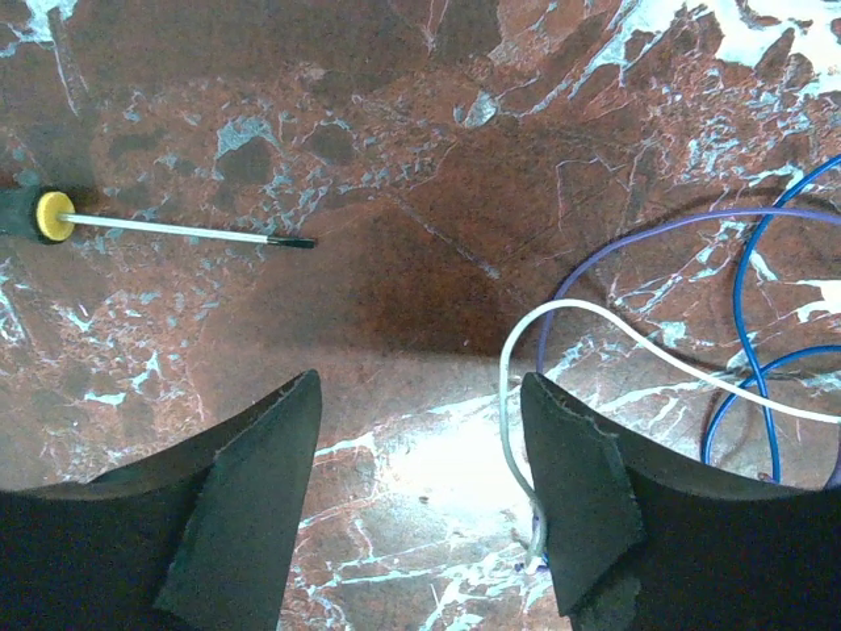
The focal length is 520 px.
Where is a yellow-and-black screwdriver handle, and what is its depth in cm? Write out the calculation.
Pixel: (30, 209)
Edges: (37, 187), (37, 241)
Size in the image = 241 - 187 = 54 px
Real size ≈ 1.5 cm
Depth = focal length * real size / size in the image = 520 * 1.5 / 54 = 14.4 cm
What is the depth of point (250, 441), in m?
0.10
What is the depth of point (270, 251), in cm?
15.9
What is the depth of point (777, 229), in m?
0.15
